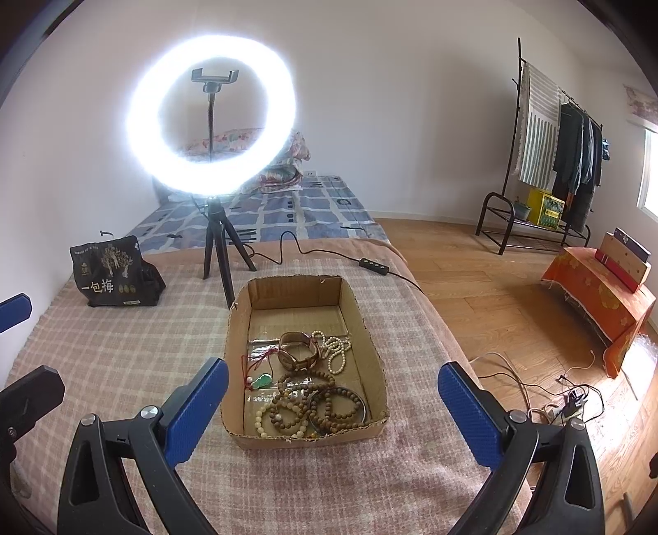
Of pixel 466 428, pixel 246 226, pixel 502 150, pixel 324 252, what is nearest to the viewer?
pixel 466 428

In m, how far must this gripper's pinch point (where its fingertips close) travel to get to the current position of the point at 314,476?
0.186

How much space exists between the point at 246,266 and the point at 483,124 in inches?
79.58

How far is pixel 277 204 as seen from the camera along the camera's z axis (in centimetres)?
99.3

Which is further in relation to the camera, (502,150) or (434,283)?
(502,150)

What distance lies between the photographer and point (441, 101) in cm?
131.4

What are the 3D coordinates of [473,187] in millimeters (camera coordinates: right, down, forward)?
(1163, -807, 1719)

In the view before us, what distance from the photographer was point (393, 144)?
4.958 ft

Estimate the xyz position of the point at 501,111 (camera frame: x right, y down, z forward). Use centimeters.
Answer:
(136.9, -140.8, 131.7)

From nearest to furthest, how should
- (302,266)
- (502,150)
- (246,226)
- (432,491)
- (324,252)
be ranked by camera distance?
(432,491), (302,266), (324,252), (246,226), (502,150)

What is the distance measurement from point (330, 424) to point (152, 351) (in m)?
0.311

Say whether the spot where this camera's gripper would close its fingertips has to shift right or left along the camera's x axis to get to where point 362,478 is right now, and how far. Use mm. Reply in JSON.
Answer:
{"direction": "right", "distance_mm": 32}

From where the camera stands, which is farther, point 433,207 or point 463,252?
point 433,207

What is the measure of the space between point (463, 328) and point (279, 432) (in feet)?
2.824

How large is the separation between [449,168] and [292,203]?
1.349 metres

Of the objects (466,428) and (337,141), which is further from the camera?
(337,141)

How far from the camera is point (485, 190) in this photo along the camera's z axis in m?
1.734

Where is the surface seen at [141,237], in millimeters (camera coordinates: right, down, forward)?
(-703, -181, 735)

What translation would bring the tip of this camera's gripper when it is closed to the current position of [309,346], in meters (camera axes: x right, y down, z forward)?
(-0.032, 0.051, 0.233)

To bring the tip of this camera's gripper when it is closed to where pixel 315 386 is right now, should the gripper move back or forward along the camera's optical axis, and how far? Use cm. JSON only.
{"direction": "forward", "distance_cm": 16.0}

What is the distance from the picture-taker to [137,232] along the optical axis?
0.785 metres

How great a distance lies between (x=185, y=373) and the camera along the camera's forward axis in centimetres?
31.0

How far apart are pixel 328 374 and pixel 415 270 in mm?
1022

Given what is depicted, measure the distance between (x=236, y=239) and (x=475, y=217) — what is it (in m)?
2.074

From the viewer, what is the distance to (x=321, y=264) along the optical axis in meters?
0.569

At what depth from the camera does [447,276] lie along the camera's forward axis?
1.196 m

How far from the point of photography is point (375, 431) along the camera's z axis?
0.751 ft
